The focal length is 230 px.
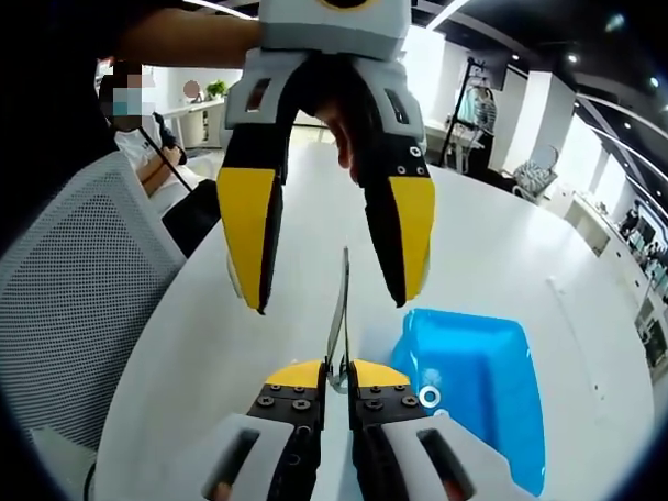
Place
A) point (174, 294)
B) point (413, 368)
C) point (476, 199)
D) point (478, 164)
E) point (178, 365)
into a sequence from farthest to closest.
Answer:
1. point (478, 164)
2. point (476, 199)
3. point (174, 294)
4. point (178, 365)
5. point (413, 368)

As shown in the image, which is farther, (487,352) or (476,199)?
(476,199)

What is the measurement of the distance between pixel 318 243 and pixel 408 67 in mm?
4047

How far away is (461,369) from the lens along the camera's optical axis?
0.559ft

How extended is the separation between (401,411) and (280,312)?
16.0cm

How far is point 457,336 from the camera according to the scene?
168mm

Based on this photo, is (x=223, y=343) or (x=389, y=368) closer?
(x=389, y=368)

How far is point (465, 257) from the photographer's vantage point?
305mm

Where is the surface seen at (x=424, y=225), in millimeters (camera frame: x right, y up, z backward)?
(33, 9, -81)

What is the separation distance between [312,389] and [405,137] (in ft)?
0.361

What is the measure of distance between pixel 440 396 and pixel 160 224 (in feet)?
1.071

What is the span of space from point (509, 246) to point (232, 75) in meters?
4.592

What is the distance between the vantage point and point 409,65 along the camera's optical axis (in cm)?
273.0

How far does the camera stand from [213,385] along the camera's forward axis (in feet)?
0.465

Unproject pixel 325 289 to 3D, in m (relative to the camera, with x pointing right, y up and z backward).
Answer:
(-0.008, -0.040, -0.234)

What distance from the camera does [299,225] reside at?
1.025 feet

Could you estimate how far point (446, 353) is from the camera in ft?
0.590

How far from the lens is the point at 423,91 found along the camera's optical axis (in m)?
2.960

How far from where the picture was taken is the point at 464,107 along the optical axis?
133.0cm

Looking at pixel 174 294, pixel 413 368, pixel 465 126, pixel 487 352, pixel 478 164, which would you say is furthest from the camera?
pixel 478 164

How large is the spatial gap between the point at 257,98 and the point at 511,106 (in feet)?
15.183

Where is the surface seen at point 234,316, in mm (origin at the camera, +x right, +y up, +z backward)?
(-92, -61, -194)

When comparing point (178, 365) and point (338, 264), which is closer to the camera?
point (178, 365)
